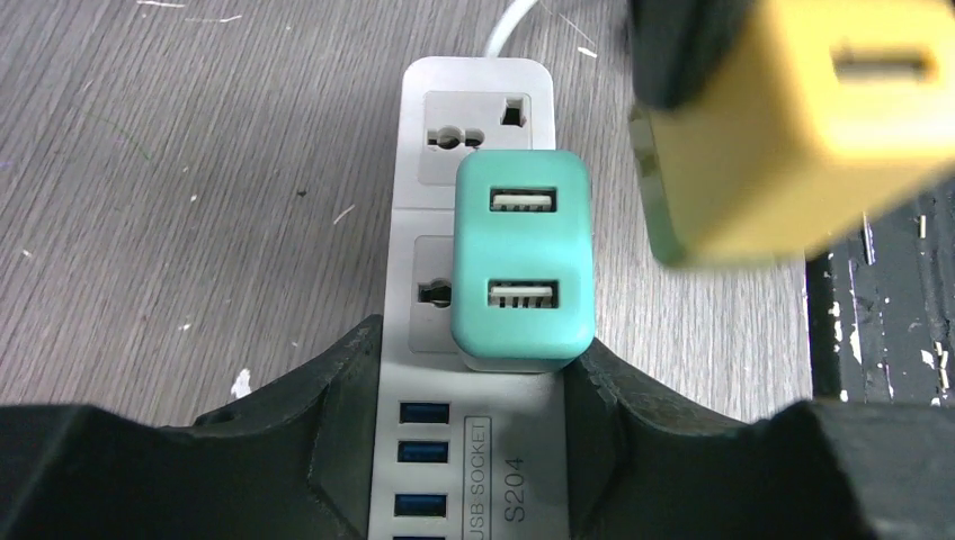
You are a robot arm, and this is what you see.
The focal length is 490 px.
**Question:** Shifting the yellow plug located at <810, 140> which way, left or right in the camera view, would widen the horizontal gap between it and the white power strip?
**Answer:** right

**Question:** To crop the teal plug located at <521, 278> out of the photo while keeping the white power strip, which edge should you trim from: bottom or top?
**Answer:** bottom

**Question:** If the white power strip were stacked directly on top of the yellow plug located at <810, 140>, which way would the white power strip have to shift sideways in the image: left or right?
**Answer:** right

**Question:** With equal real widths, which would appear wider in the image: the teal plug located at <521, 278> or the white power strip?
**Answer:** the teal plug

**Question:** With a dark bar growing down from the image's top, would the teal plug located at <521, 278> stay uncovered longer than the white power strip?
**Answer:** yes

